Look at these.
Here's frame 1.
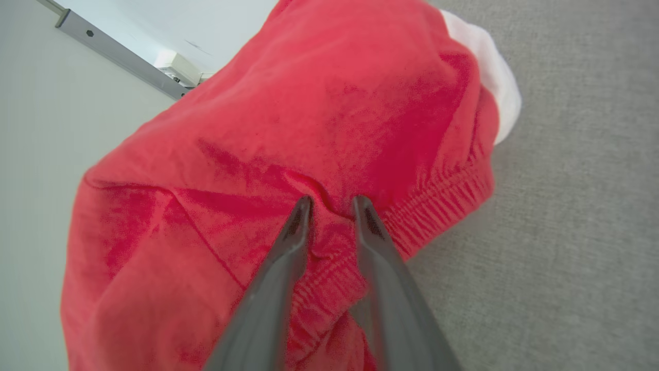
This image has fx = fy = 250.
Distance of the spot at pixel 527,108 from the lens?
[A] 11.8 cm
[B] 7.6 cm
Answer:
A
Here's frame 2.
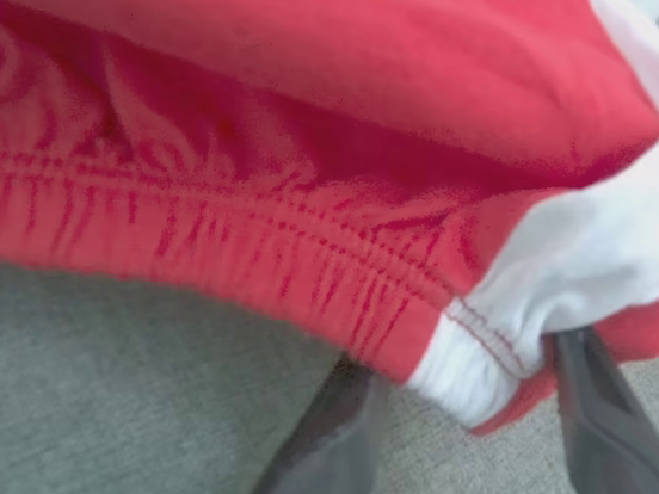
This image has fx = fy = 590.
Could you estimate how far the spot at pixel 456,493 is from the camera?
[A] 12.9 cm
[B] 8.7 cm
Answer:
A
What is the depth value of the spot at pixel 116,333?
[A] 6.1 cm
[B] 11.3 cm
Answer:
B
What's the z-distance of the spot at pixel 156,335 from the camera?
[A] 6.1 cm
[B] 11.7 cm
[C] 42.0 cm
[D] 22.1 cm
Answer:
B
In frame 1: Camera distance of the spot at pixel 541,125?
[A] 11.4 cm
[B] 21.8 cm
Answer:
A
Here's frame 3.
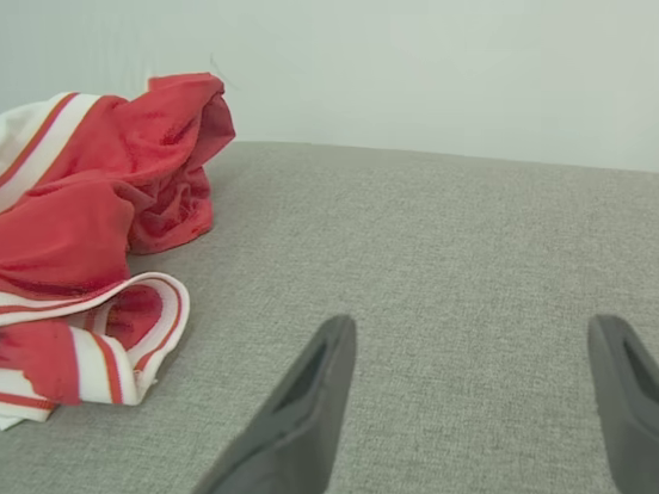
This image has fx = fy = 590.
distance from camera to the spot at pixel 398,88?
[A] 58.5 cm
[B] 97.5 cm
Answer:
A
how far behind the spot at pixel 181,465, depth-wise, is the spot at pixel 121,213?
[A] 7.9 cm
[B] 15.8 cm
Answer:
A
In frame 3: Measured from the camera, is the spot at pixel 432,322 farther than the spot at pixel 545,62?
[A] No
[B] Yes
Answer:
A
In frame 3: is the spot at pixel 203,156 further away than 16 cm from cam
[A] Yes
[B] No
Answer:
A
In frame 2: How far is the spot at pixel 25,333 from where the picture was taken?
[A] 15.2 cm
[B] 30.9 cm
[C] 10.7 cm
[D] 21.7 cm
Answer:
C
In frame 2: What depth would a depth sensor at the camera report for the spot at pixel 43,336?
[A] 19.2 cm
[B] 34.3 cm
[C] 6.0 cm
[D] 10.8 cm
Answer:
D
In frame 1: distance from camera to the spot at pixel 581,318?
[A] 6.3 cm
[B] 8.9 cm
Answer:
B
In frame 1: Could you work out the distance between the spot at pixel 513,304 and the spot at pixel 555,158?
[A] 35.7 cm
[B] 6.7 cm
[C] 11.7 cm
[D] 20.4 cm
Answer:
B
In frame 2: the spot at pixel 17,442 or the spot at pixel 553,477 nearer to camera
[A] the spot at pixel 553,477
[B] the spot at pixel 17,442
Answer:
B
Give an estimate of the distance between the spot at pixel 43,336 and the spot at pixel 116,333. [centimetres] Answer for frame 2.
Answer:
1.1 cm
